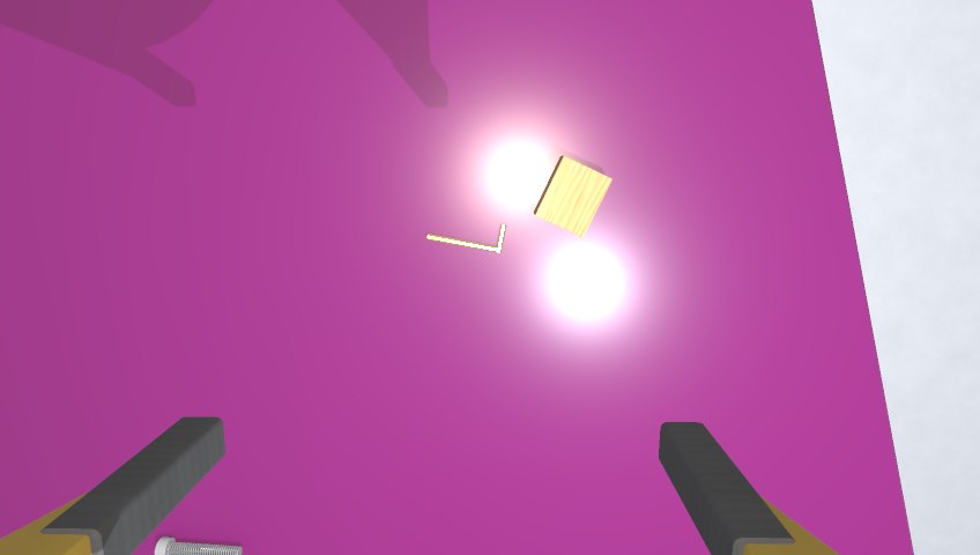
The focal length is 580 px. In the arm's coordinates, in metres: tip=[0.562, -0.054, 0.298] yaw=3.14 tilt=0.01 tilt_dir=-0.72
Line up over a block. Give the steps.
Block: at (572, 195)
Where the gripper would land: (482, 251)
Gap right in the picture ≈ 0.049 m
Gap up in the picture ≈ 0.033 m
Picture right, in the arm's axes = (cos(yaw), sin(yaw)) = (cos(3.14), sin(3.14)) = (-1.000, 0.002)
Picture up, in the arm's axes = (-sin(yaw), cos(yaw)) = (-0.002, -1.000)
Move = gap right · picture right + gap up · picture up = 0.049 · (-1.000, 0.002) + 0.033 · (-0.002, -1.000) = (-0.049, -0.033) m
Goal = tip + move = (0.562, -0.054) + (-0.049, -0.033) = (0.513, -0.087) m
Distance to move = √((-0.049)² + (-0.033)²) = 0.059 m
Lined up already (within 0.02 m)? 0.059 ≥ 0.02, so no
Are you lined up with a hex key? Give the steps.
Hex key: at (473, 244)
Where the gripper would land: (482, 251)
Gap right in the picture ≈ -0.005 m
Gap up in the picture ≈ 0.004 m
Picture right, in the arm's axes = (cos(yaw), sin(yaw)) = (cos(3.14), sin(3.14)) = (-1.000, 0.002)
Picture up, in the arm's axes = (-sin(yaw), cos(yaw)) = (-0.002, -1.000)
Move = gap right · picture right + gap up · picture up = -0.005 · (-1.000, 0.002) + 0.004 · (-0.002, -1.000) = (0.005, -0.004) m
Goal = tip + move = (0.562, -0.054) + (0.005, -0.004) = (0.567, -0.058) m
Distance to move = √(0.005² + (-0.004)²) = 0.006 m
Lined up (within 0.02 m)? 0.006 < 0.02, so yes
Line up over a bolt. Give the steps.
Bolt: at (193, 548)
Where the gripper would land: (482, 251)
Gap right in the picture ≈ -0.183 m
Gap up in the picture ≈ -0.190 m
Picture right, in the arm's axes = (cos(yaw), sin(yaw)) = (cos(3.14), sin(3.14)) = (-1.000, 0.002)
Picture up, in the arm's axes = (-sin(yaw), cos(yaw)) = (-0.002, -1.000)
Move = gap right · picture right + gap up · picture up = -0.183 · (-1.000, 0.002) + (-0.190) · (-0.002, -1.000) = (0.183, 0.190) m
Goal = tip + move = (0.562, -0.054) + (0.183, 0.190) = (0.745, 0.136) m
Distance to move = √(0.183² + 0.190²) = 0.264 m
Lined up already (within 0.02 m)? 0.264 ≥ 0.02, so no
